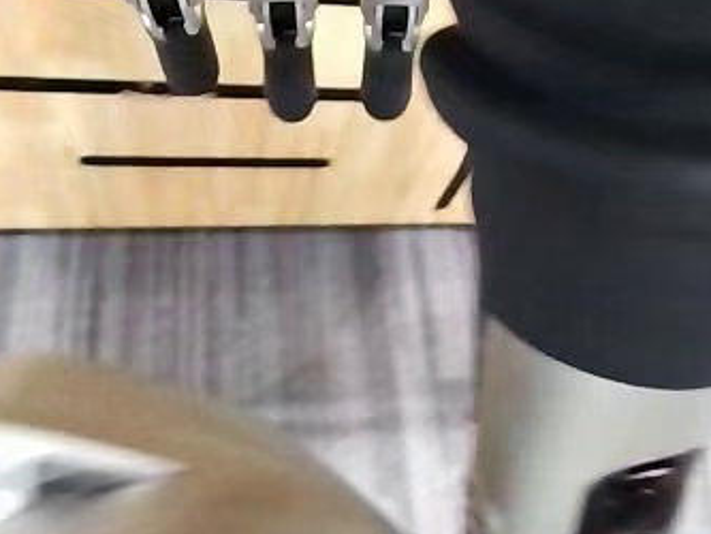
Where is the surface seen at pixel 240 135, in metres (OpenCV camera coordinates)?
(-0.111, -0.126, 0.618)

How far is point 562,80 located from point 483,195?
2.2 centimetres

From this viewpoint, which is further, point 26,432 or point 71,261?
point 71,261

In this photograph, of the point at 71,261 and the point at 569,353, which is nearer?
the point at 569,353

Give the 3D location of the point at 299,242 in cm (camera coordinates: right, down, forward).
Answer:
(-6.8, -3.0, 79.4)

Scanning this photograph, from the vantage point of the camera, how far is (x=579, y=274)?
8.5cm

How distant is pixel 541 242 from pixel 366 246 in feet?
2.368

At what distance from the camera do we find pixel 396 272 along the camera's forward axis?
0.804 meters

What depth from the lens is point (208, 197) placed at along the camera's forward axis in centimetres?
69.1

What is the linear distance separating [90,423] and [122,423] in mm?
10

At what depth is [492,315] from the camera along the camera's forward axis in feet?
0.354

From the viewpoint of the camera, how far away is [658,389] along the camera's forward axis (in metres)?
0.106

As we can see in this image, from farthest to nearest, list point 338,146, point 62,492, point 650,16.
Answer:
point 338,146, point 62,492, point 650,16

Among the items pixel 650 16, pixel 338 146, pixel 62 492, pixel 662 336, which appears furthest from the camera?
pixel 338 146

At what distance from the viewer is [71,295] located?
729 millimetres

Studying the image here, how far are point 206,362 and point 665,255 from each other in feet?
2.302

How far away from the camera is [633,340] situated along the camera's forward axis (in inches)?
3.64

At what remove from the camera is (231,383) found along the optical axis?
28.93 inches

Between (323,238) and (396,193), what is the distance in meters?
0.125

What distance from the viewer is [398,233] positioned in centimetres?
81.8

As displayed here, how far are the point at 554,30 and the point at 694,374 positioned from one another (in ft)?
0.216

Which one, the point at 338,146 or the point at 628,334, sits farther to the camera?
the point at 338,146

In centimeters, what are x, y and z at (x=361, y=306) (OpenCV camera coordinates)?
(0.8, 4.8, 78.4)
